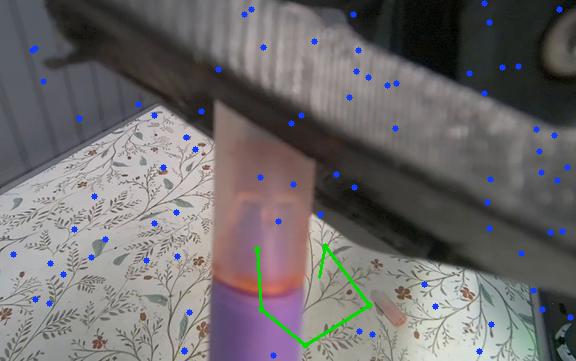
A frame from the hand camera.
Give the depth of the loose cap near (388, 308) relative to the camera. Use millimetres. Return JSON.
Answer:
{"result_mm": 410}
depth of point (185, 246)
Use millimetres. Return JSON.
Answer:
{"result_mm": 444}
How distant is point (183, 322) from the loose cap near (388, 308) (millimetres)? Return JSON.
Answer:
{"result_mm": 231}
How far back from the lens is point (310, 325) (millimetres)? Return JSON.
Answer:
{"result_mm": 379}
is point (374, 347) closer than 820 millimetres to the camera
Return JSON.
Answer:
{"result": true}
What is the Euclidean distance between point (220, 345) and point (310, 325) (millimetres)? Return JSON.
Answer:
{"result_mm": 345}
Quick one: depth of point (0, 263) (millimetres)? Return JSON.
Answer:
{"result_mm": 382}
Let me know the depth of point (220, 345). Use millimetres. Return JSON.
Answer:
{"result_mm": 57}
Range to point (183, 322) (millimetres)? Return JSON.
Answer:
{"result_mm": 360}
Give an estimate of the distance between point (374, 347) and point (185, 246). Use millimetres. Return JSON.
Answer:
{"result_mm": 249}
